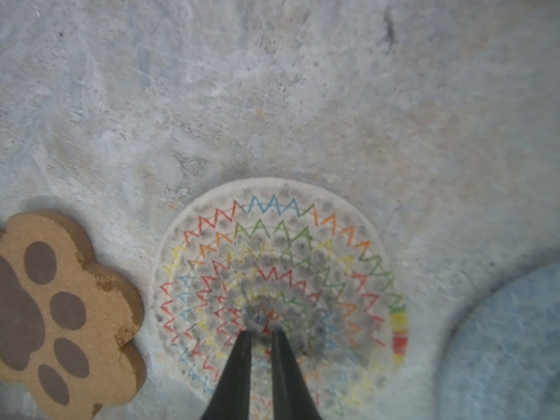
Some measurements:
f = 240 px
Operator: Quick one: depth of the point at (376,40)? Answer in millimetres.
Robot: 78
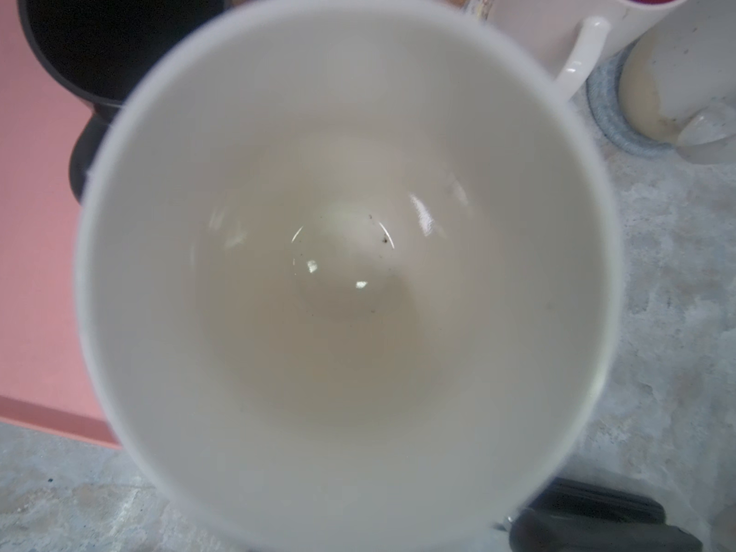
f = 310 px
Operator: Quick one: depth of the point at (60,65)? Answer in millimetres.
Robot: 114
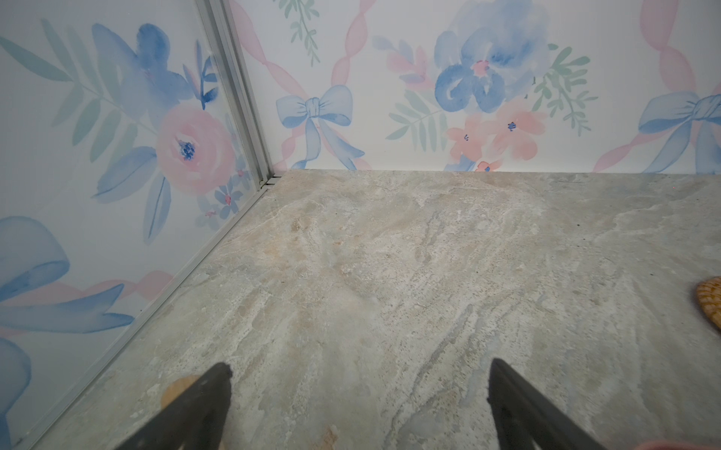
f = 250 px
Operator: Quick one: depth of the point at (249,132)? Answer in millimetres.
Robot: 469
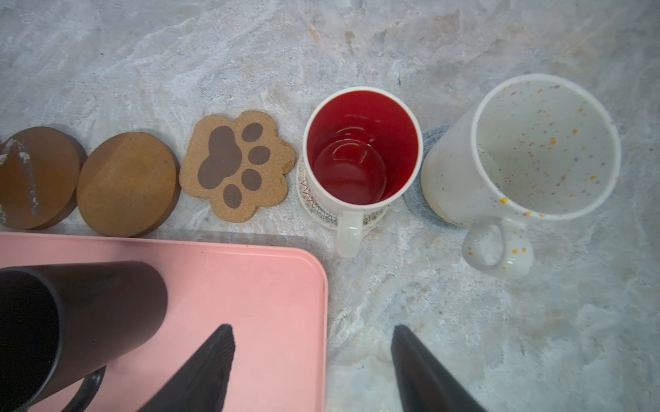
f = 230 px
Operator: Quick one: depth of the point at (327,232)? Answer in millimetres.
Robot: 241
